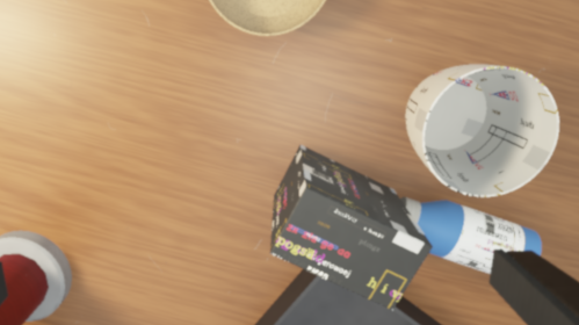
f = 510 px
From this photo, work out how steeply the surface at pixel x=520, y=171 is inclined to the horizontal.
Roughly 89 degrees.
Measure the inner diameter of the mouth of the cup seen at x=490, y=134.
Roughly 0.087 m.
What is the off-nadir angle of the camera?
Roughly 14 degrees.
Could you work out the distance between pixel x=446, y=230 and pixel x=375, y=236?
Roughly 0.114 m.
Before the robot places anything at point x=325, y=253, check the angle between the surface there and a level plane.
Roughly 0 degrees.
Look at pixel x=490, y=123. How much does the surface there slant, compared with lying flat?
Roughly 76 degrees.
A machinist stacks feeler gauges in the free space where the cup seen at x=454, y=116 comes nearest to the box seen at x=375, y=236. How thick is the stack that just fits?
Roughly 0.036 m.
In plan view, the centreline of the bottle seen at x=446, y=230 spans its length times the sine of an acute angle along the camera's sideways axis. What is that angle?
Roughly 68 degrees.
